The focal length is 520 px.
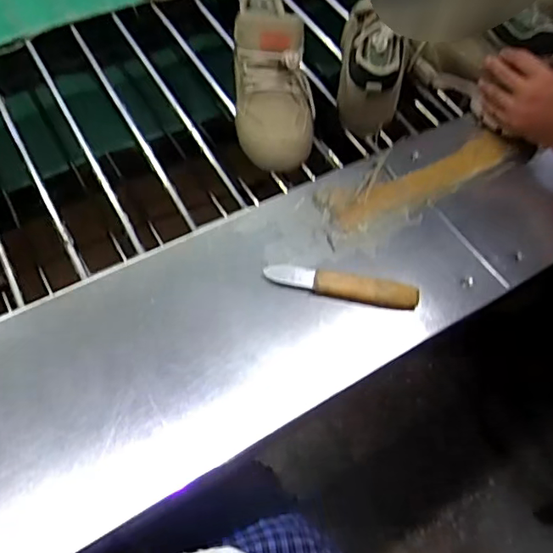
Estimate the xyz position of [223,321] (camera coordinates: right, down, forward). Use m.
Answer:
(-0.053, 0.045, 0.526)

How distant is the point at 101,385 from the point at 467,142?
529 millimetres

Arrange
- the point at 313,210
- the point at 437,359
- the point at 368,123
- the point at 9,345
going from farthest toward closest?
the point at 437,359 > the point at 368,123 > the point at 313,210 > the point at 9,345

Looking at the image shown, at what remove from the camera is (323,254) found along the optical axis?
586 millimetres

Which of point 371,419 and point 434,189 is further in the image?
point 371,419

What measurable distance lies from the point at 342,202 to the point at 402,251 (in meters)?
0.095

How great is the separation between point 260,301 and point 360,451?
766mm

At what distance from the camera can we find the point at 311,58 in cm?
137.2

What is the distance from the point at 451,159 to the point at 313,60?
832mm

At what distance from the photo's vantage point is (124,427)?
1.553ft

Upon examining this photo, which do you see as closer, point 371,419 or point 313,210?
point 313,210

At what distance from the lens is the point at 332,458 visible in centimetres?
116.8

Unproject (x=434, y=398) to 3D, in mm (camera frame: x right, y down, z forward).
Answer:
(378, 291, 1247)

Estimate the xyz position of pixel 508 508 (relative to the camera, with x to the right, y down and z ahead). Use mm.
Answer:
(518, 518, 1166)

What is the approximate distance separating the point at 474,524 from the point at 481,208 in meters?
0.825

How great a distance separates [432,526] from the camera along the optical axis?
1134 millimetres

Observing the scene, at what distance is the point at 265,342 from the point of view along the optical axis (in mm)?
517

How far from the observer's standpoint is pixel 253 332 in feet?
1.699

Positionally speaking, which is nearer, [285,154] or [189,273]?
[189,273]

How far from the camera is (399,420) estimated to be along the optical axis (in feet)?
3.979

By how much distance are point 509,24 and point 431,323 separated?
1.251 ft

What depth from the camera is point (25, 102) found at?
1186mm

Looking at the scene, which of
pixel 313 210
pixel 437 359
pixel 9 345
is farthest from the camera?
pixel 437 359
